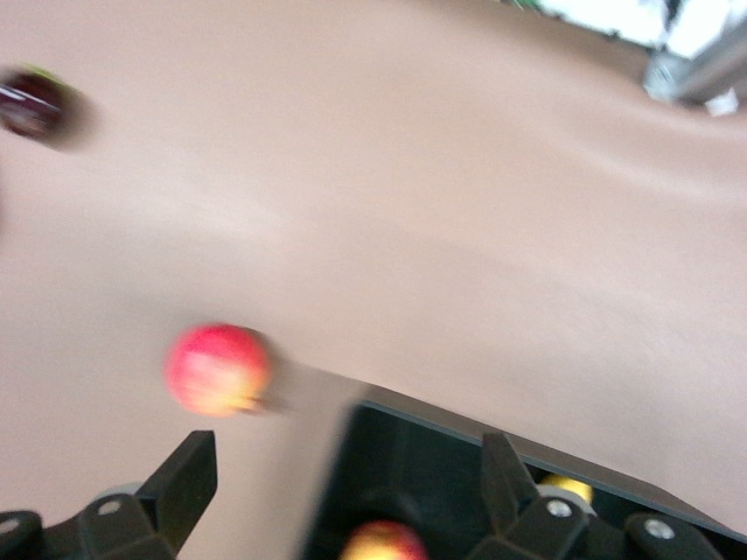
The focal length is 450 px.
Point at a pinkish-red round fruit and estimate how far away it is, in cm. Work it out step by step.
Location: (218, 369)
Edge pixels: (218, 324), (218, 415)
Apparent size = 415 − 324 = 91 px
True size ≈ 7.5 cm
Depth = focal length × true size / apparent size = 450 × 7.5 / 91 = 37.1 cm
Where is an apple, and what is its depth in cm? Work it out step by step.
Location: (384, 544)
Edge pixels: (349, 540), (419, 540)
Apparent size = 419 − 349 = 70 px
True size ≈ 6.1 cm
Depth = focal length × true size / apparent size = 450 × 6.1 / 70 = 39.2 cm
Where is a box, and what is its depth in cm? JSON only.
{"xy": [455, 461], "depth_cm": 42.1}
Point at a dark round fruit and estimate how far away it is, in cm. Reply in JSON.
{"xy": [35, 105], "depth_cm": 39.6}
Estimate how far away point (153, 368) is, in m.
0.435
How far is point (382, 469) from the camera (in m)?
0.424
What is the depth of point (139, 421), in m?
0.435
